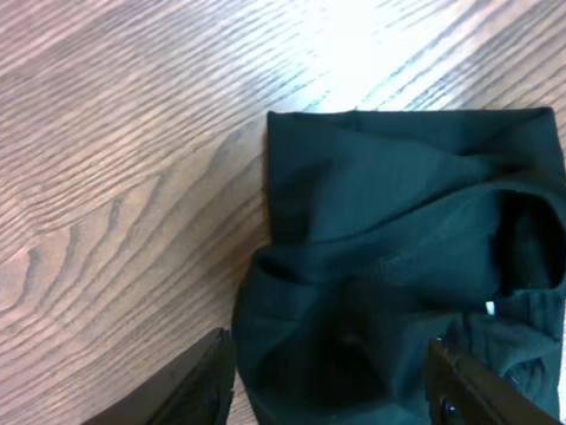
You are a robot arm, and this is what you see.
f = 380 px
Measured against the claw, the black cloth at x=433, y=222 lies right.
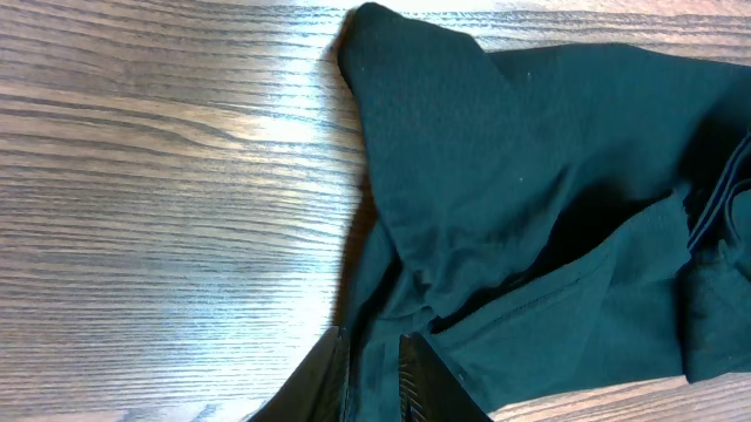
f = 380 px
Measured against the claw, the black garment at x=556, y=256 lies right.
